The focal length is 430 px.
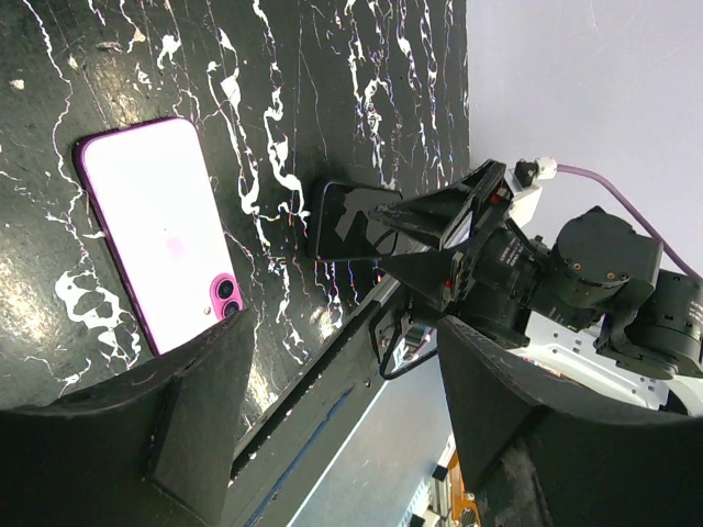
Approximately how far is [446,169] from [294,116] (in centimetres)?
32.7

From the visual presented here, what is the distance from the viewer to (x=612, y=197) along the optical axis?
67.4 cm

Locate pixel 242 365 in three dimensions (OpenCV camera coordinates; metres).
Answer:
(-0.033, 0.029, 0.129)

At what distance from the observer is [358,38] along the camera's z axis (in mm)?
384

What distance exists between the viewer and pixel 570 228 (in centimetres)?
31.0

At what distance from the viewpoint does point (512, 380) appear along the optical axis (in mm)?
87

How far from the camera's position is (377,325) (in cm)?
50.2

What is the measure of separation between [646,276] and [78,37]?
1.185 feet

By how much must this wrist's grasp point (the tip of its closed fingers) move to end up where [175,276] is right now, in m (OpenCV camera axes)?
(-0.109, -0.014, 0.117)

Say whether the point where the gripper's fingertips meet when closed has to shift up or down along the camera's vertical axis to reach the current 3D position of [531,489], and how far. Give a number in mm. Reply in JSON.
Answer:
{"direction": "down", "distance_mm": 20}

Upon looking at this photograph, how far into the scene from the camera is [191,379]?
88mm

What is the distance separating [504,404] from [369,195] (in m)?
0.360

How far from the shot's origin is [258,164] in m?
0.314

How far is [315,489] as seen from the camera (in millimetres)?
471

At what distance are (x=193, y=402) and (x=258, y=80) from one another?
10.46 inches

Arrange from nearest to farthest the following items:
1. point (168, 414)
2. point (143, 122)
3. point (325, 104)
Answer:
1. point (168, 414)
2. point (143, 122)
3. point (325, 104)

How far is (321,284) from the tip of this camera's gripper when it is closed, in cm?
26.3

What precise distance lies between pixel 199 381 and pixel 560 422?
70mm

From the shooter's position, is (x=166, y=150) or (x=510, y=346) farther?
(x=510, y=346)

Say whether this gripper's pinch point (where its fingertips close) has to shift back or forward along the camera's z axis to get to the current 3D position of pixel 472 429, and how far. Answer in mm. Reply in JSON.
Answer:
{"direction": "back", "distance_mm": 41}

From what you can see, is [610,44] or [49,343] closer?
[49,343]

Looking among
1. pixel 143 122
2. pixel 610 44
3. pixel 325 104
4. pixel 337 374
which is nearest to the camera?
pixel 143 122

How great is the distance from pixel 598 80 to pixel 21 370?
0.699 metres

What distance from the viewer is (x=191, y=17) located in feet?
0.816

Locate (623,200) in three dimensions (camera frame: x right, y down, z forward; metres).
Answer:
(0.409, -0.102, 0.641)

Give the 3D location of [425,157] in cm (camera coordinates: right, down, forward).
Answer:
(9.2, -14.0, 54.3)

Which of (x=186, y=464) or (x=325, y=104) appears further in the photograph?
(x=325, y=104)
